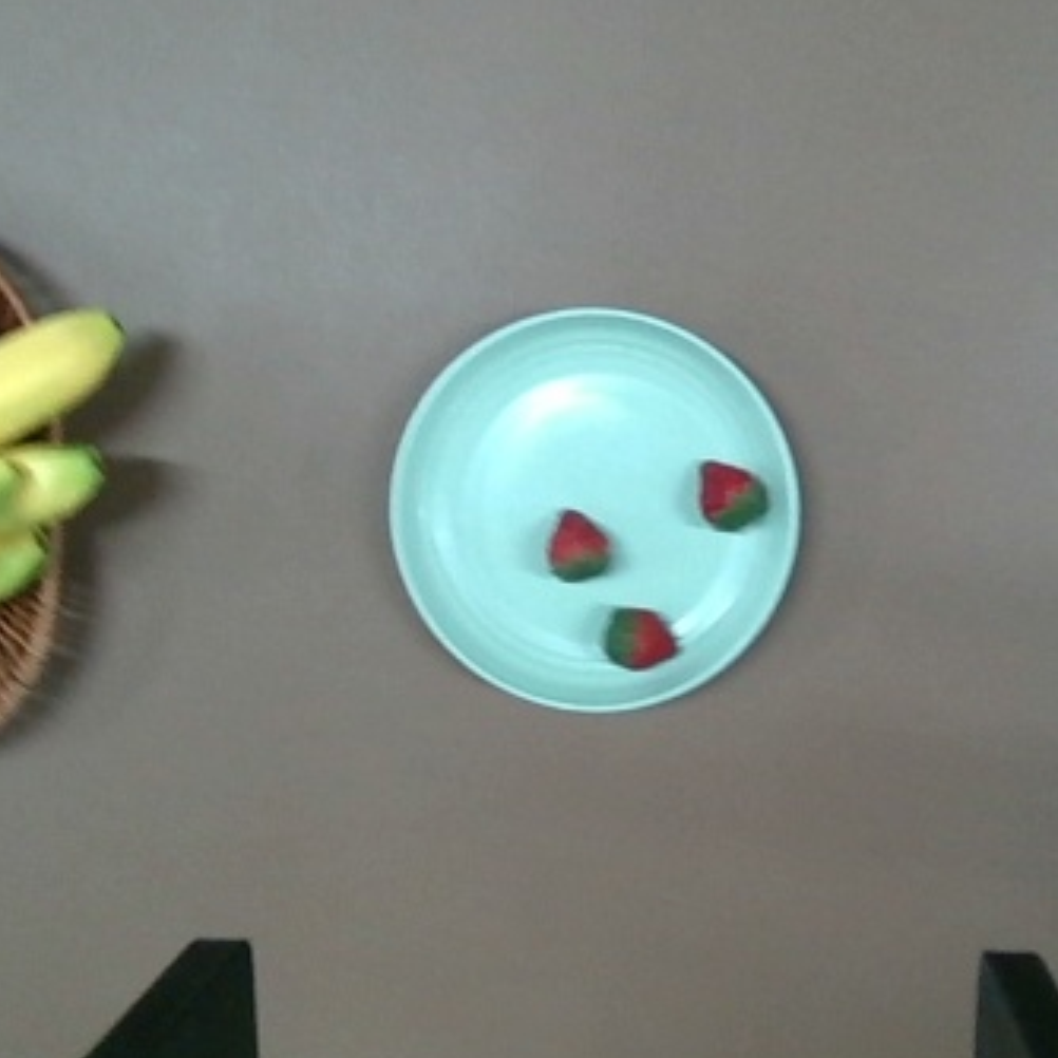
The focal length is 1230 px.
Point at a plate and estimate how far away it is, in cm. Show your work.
Pixel: (514, 467)
Edge pixels: (388, 509), (803, 509)
Size in the image = 803 − 388 = 415 px
Actual size ≈ 20.3 cm
Distance from the camera = focal length × actual size ÷ size in the image = 1230 × 20.3 ÷ 415 = 60.2 cm
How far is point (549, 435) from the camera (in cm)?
61.6
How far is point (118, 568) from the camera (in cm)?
62.7
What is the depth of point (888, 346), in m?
0.617
